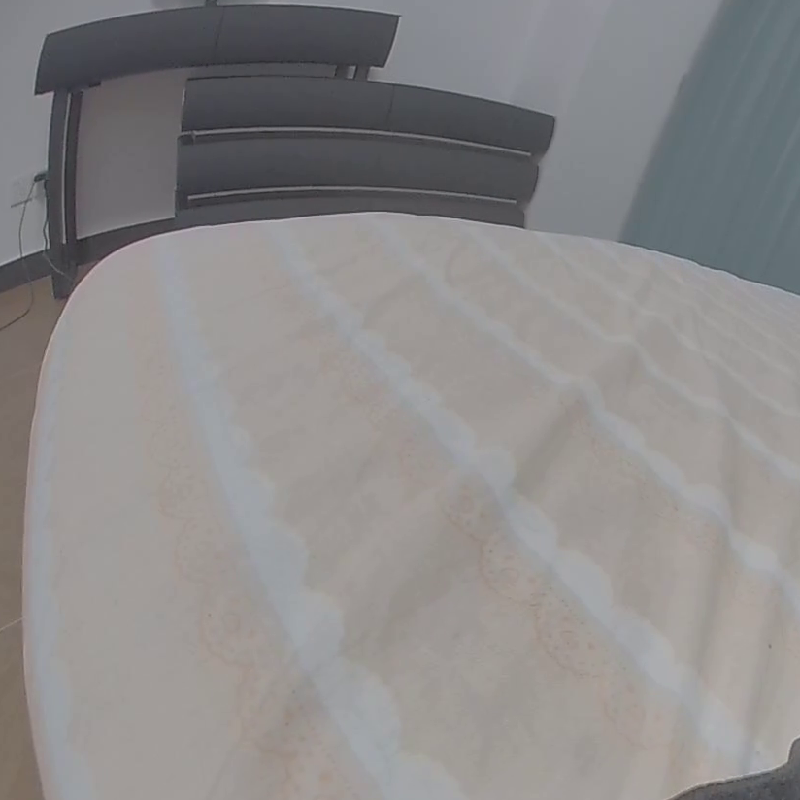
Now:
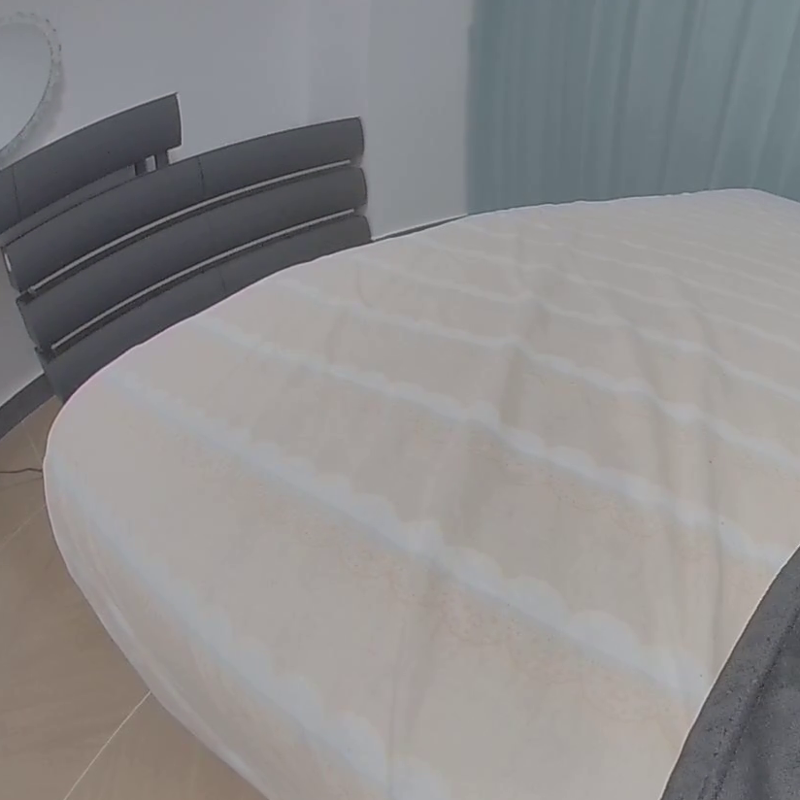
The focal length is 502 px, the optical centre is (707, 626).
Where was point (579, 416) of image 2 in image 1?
[618, 516]
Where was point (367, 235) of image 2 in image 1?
[519, 232]
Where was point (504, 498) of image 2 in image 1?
[459, 607]
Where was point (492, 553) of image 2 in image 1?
[399, 696]
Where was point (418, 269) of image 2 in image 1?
[525, 267]
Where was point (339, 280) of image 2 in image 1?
[437, 244]
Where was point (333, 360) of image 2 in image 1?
[367, 325]
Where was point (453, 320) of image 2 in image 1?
[528, 334]
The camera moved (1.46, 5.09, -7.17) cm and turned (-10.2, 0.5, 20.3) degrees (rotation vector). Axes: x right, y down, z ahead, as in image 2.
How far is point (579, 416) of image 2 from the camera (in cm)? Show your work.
Match in image 1: (618, 516)
Lens distortion: too large to triangulate
Estimated depth ≈ 24.5 cm
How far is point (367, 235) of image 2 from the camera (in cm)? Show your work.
Match in image 1: (519, 232)
Lens distortion: too large to triangulate
Estimated depth ≈ 132.1 cm
